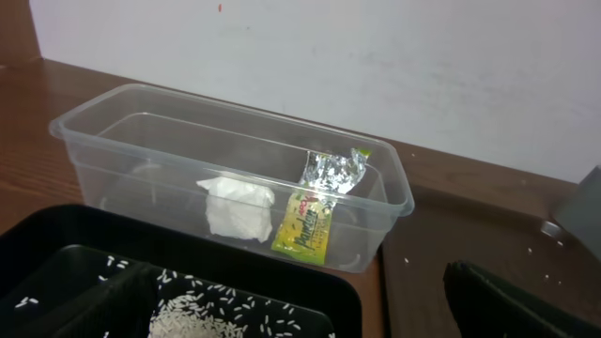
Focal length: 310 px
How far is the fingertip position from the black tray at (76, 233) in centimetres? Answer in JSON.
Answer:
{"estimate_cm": 25.9}
